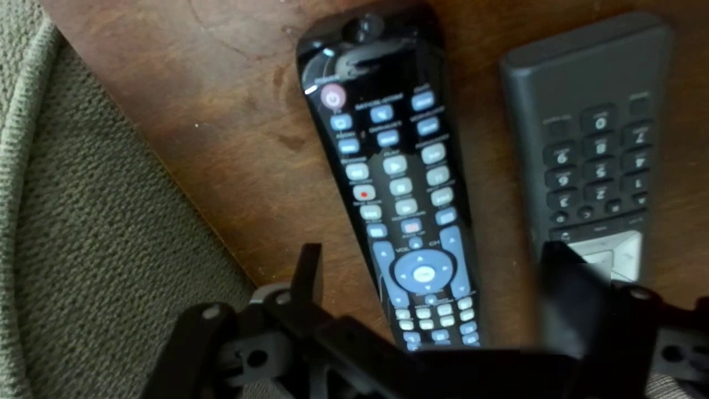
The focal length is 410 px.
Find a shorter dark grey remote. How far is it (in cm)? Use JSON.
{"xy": [587, 100], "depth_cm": 13.3}
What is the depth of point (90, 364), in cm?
14.1
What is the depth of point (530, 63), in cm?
13.1
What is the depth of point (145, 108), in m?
0.16
